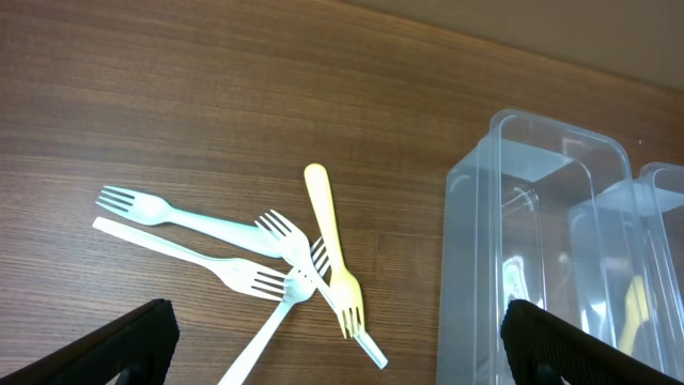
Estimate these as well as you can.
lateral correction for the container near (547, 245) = Right 22.0 centimeters.
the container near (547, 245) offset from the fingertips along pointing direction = 23.7 centimeters.
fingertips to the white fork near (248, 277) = 21.5 centimeters.
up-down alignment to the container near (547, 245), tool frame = Down 14.0 centimeters.
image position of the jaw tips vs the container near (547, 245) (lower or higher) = Lower.
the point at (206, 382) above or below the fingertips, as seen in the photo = Below.
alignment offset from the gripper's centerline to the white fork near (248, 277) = Left 7.9 centimeters, down 12.0 centimeters.
